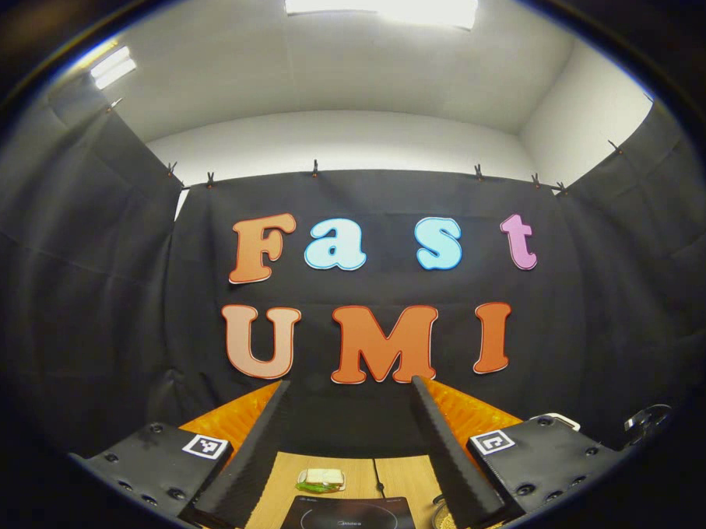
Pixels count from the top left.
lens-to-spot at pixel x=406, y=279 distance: 88 cm
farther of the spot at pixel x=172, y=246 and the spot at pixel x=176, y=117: the spot at pixel x=176, y=117
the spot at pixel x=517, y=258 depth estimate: 89 cm
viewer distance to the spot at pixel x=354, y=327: 83 cm
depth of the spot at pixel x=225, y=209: 105 cm
